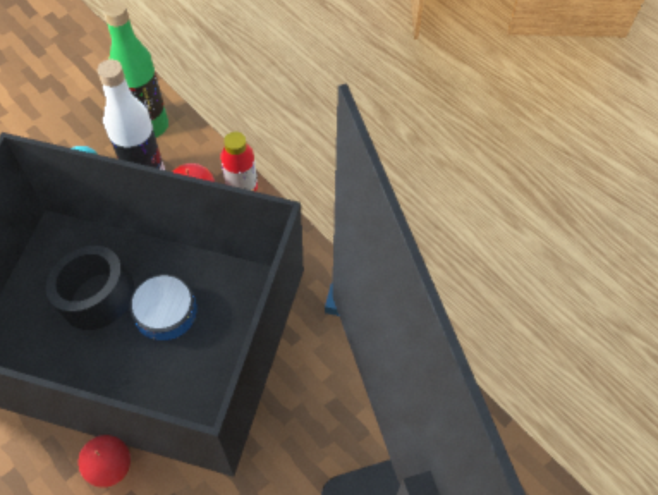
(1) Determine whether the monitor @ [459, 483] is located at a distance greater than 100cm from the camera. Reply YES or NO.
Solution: NO
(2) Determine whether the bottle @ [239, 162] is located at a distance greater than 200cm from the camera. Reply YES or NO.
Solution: NO
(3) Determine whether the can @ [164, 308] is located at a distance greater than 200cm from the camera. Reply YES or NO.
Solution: NO
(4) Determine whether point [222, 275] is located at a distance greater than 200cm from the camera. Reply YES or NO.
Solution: NO
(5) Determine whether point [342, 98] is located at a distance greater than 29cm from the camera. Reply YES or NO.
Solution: YES
